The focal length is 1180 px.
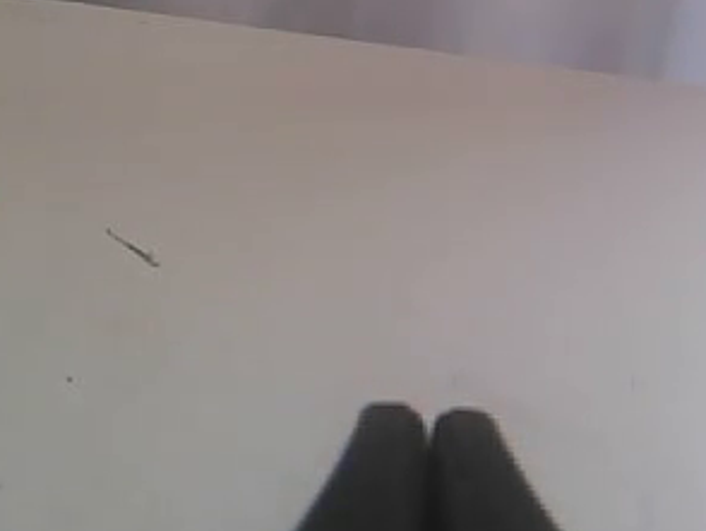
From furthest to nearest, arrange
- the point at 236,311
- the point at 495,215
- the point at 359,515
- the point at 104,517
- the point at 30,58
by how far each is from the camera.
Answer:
the point at 30,58 → the point at 495,215 → the point at 236,311 → the point at 104,517 → the point at 359,515

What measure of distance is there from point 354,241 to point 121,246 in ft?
0.324

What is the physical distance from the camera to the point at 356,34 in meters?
0.779

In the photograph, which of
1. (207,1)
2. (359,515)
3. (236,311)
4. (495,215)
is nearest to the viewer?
(359,515)

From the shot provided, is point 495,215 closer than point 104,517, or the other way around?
point 104,517

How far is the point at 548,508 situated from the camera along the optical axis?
1.277 feet

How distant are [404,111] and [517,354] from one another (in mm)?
219

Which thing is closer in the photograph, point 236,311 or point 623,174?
point 236,311

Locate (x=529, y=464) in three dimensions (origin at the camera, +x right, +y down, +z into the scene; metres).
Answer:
(0.060, 0.068, 0.407)

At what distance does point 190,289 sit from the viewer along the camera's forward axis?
0.480 meters

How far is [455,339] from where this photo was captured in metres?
0.465

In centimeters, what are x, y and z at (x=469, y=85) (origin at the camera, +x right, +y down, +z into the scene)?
(6.8, -10.5, 67.8)

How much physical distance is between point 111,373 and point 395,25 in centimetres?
40.9

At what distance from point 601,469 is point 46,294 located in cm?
22.1

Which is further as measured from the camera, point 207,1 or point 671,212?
point 207,1

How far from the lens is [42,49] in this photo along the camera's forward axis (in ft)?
2.192

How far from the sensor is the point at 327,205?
1.792ft

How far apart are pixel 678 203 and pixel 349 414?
9.39 inches

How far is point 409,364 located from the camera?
45.0 centimetres

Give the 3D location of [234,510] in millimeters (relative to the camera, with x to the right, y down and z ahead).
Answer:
(-37, 76, 380)

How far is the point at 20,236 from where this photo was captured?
1.652ft

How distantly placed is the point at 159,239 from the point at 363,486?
1.380 ft

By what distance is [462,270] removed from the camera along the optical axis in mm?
508
